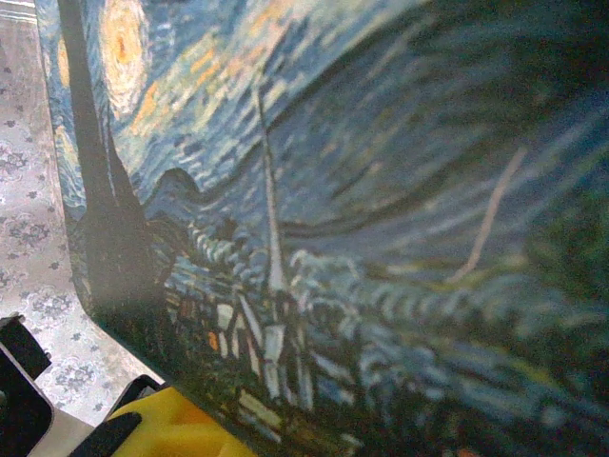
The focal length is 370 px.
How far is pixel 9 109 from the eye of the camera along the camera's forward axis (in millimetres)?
580

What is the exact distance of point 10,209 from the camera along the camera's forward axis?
1.826 ft

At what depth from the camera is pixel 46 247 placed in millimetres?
576

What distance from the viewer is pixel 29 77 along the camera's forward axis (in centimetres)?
45.5

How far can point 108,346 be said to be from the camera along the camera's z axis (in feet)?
1.598

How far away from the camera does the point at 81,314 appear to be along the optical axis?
1.931ft

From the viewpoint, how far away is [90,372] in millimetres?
582

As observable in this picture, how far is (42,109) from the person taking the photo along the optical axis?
1.469 feet

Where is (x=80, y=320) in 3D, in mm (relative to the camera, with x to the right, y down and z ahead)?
(-359, 146, 586)

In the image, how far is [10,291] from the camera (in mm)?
538

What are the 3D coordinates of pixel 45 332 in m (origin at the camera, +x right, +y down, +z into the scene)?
(-0.393, 0.156, 0.554)

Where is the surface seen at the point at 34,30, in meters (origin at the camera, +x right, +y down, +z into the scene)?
(-0.288, -0.210, 0.392)
